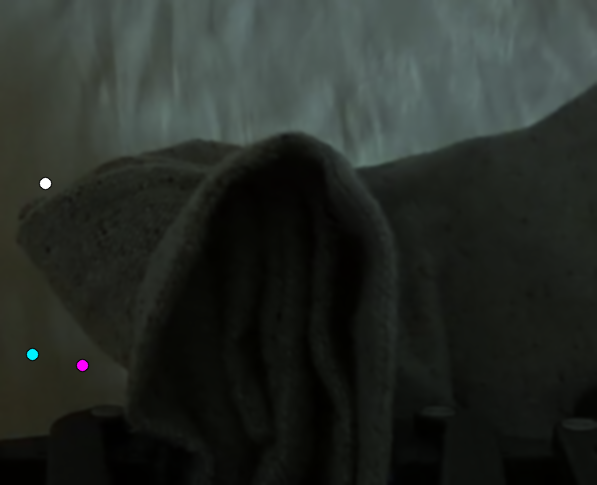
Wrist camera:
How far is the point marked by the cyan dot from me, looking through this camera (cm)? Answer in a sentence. The depth of the point marked by the cyan dot is 20.9 cm.
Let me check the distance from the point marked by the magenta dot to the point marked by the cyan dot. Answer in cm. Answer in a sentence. The distance separating the point marked by the magenta dot and the point marked by the cyan dot is roughly 1.8 cm.
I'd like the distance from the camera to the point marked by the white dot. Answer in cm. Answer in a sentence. The z-distance from the camera to the point marked by the white dot is 23.8 cm.
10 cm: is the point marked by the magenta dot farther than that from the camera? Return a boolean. true
